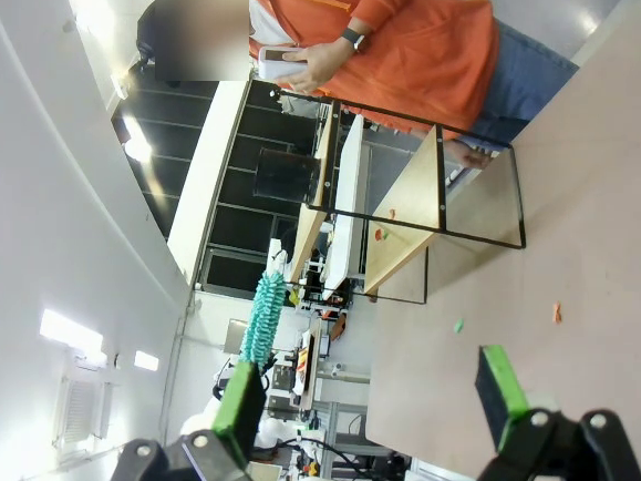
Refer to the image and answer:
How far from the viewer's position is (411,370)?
1024 mm

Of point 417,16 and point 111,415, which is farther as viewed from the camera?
point 111,415

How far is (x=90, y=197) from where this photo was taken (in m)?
2.54

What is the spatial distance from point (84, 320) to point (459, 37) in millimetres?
2988

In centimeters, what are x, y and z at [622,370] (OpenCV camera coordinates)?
(32.4, 13.6, 32.9)

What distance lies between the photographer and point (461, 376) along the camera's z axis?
731 mm

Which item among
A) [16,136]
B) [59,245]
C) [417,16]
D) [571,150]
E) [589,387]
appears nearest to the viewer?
[589,387]

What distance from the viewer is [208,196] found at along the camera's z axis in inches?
182.27

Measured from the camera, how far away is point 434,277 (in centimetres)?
100.7

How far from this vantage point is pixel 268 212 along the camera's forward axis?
4.88 meters

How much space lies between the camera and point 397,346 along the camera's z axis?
1168 mm

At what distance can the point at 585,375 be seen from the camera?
1.275 ft

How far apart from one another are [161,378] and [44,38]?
4.03m

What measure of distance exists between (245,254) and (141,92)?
254.5 cm

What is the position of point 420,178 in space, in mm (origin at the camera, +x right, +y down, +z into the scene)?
(168, -104, 662)

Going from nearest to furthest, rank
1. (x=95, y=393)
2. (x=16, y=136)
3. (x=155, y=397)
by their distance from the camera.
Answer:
(x=16, y=136)
(x=95, y=393)
(x=155, y=397)

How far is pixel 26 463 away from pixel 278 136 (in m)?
4.42

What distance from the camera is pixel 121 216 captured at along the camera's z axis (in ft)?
10.04

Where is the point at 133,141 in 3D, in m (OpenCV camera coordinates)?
(-2.337, -1.254, 4.594)

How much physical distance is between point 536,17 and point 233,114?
4.03 m

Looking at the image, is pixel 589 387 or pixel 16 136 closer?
pixel 589 387

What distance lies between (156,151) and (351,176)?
343.0 cm
